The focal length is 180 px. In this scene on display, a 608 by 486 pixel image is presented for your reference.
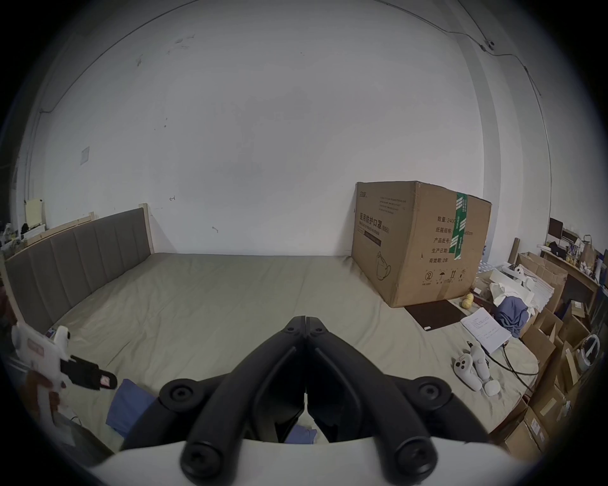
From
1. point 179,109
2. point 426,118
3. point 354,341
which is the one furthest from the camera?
point 426,118

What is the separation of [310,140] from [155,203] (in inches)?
46.45

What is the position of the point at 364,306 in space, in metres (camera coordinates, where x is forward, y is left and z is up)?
(0.655, -0.240, -0.249)

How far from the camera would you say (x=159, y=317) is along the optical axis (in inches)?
19.01

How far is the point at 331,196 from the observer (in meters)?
1.109

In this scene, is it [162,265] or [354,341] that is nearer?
[354,341]

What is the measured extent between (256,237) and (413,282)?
0.934m

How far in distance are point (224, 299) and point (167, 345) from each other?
0.986ft

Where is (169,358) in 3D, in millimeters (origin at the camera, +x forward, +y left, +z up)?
(340, 373, -320)

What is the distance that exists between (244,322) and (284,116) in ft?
3.676

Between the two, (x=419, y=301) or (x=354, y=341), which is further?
(x=419, y=301)

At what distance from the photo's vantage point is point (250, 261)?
1.053 meters

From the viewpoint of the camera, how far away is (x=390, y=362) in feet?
1.285

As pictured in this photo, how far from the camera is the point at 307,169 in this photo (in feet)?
3.435

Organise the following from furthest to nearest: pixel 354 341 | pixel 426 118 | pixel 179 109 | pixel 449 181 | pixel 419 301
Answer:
pixel 449 181 → pixel 426 118 → pixel 179 109 → pixel 419 301 → pixel 354 341

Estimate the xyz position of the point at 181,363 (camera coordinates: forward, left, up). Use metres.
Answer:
(0.341, 0.328, -0.322)

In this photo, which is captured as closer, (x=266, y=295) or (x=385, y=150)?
(x=266, y=295)

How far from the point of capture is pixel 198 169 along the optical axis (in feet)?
3.229

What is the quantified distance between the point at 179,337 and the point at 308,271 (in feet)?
2.258

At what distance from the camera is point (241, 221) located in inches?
43.76

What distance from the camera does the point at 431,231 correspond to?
1.820ft

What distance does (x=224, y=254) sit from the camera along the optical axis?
117.5cm

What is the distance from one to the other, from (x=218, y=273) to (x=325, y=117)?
1.114 metres
